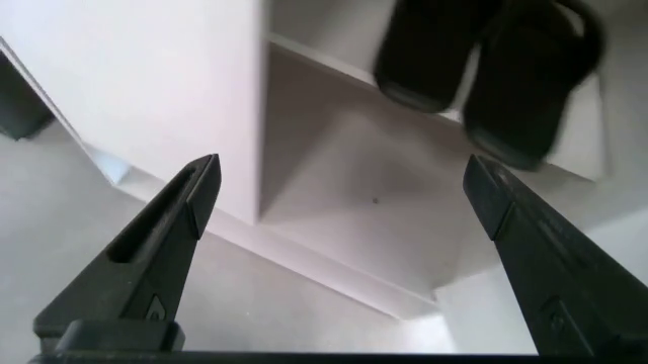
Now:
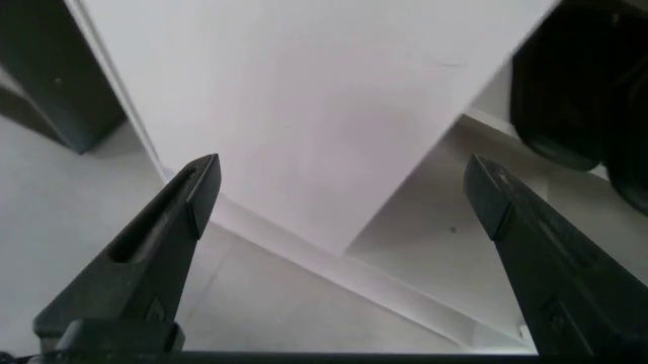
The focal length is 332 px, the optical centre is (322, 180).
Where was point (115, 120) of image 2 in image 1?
hidden
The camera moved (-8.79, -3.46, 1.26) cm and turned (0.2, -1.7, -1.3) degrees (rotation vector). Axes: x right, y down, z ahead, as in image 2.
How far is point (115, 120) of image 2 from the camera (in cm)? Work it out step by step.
Match in image 1: hidden, so can't triangulate
Depth by eye: about 62.1 cm
